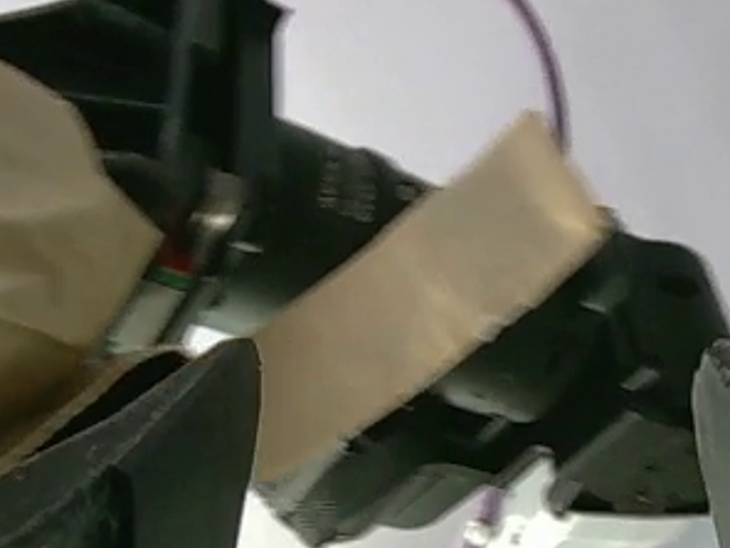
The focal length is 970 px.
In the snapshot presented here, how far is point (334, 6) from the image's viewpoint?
651mm

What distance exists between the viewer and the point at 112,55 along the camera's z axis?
0.726ft

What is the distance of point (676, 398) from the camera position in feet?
0.889

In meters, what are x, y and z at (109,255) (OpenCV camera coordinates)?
(-0.041, -0.003, 0.164)

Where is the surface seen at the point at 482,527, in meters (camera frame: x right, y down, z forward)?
(0.045, 0.095, 0.363)

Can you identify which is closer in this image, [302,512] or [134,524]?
[134,524]

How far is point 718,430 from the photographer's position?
0.128m

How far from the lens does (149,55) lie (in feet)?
0.729

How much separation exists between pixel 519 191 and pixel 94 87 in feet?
0.310

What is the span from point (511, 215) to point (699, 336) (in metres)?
0.129

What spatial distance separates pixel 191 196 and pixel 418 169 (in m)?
0.499

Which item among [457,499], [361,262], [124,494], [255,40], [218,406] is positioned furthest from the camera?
[457,499]

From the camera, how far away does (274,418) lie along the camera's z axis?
0.667 feet

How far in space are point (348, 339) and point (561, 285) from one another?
88 millimetres

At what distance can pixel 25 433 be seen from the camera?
0.156 m

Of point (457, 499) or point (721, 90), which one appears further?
point (721, 90)

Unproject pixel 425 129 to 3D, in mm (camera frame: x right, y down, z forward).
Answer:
(43, -101, 674)

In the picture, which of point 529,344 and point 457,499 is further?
point 457,499

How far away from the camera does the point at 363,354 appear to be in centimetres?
19.6

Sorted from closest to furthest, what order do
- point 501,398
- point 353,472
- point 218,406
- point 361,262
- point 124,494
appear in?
point 124,494 → point 218,406 → point 361,262 → point 501,398 → point 353,472

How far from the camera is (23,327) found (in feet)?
0.470

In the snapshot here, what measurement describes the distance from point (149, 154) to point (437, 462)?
14.0 centimetres

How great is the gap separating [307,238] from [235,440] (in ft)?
0.316
